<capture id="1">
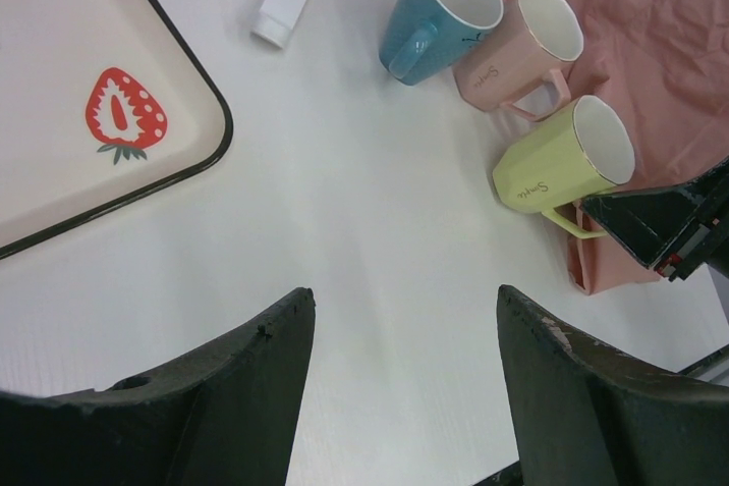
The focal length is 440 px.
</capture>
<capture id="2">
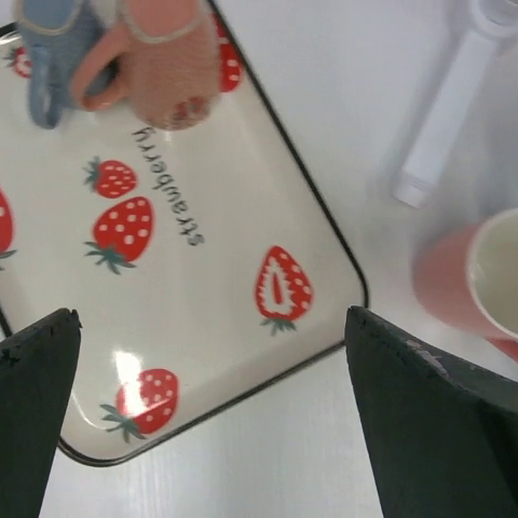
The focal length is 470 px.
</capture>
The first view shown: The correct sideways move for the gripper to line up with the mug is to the right.
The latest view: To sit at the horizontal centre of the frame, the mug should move left.
